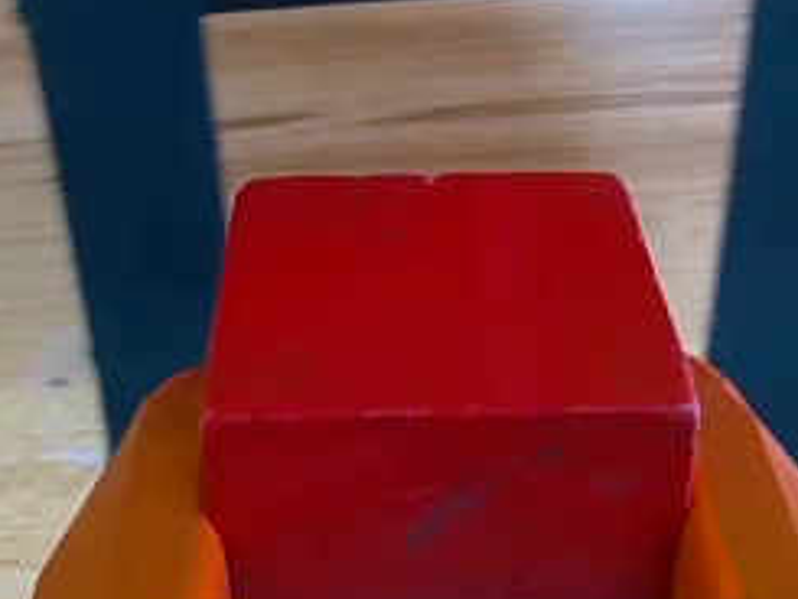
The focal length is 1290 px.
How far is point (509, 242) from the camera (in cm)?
12.1
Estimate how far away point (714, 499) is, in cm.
10.8
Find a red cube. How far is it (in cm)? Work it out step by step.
Position in the image: (454, 398)
Opposite edges: (206, 456), (691, 448)
Span in pixels = sqrt((691 - 206)^2 + (456 - 448)^2) = 485 px
Actual span: about 3.9 cm
Depth = focal length * actual span / span in pixels = 1290 * 3.9 / 485 = 10.4 cm
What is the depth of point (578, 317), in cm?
11.1
